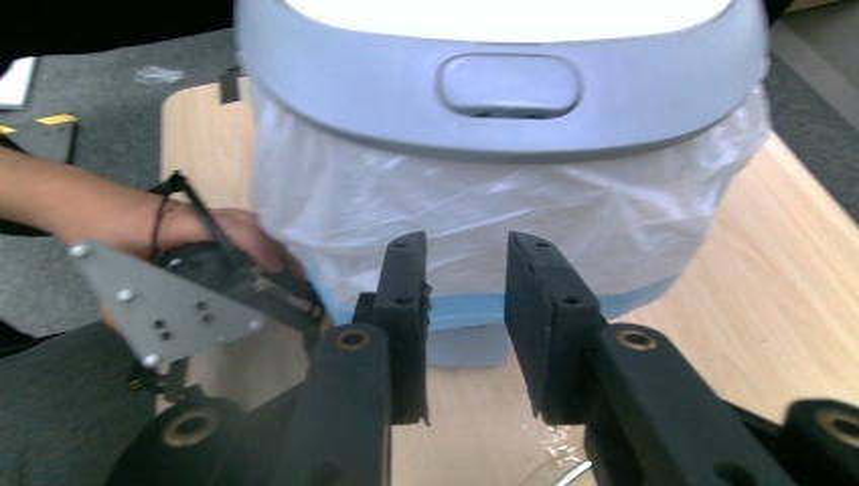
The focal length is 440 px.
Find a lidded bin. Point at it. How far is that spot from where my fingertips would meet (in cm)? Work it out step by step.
Where the fingertips would meet: at (463, 268), depth ~ 11.2 cm
Lidded bin: at (507, 92), depth ~ 12.6 cm
Forward = object depth - fingertip depth = 12.6 - 11.2 = 1.4 cm
Right of the fingertips ~ 1.4 cm
Down from the fingertips ~ -5.0 cm
Straight-line distance = sqrt(forward**2 + right**2 + down**2) = sqrt(1.4**2 + 1.4**2 + (-5.0)**2) = 5.4 cm
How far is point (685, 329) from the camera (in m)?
0.348
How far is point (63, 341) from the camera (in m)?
0.418
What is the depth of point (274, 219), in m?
0.170
